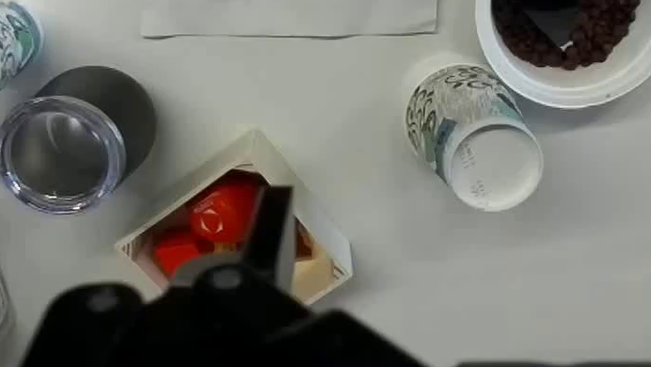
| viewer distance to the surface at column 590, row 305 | 64.2 centimeters. |
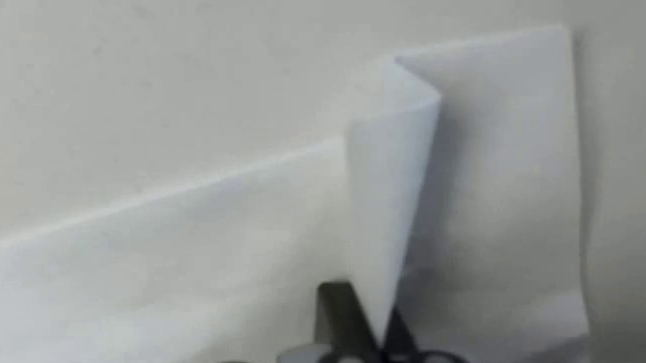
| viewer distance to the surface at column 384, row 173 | 16.6 centimeters. |
